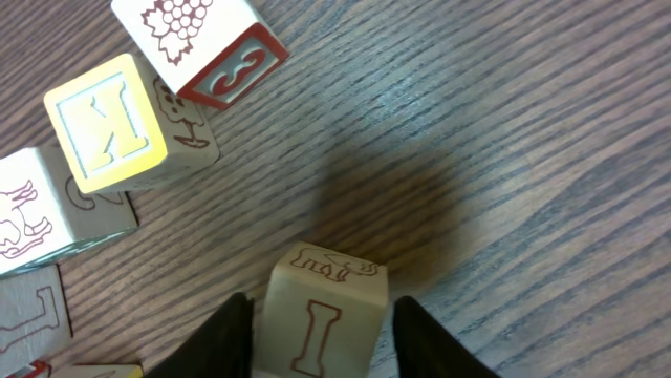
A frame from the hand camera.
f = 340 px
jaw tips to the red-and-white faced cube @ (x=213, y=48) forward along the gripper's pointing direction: 0.9 inches
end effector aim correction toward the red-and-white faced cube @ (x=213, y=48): Left: 1.2 inches, up: 2.6 inches
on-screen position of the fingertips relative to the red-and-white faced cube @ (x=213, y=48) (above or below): Below
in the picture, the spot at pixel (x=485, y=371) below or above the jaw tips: Below
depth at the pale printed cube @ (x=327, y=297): 3.2 inches
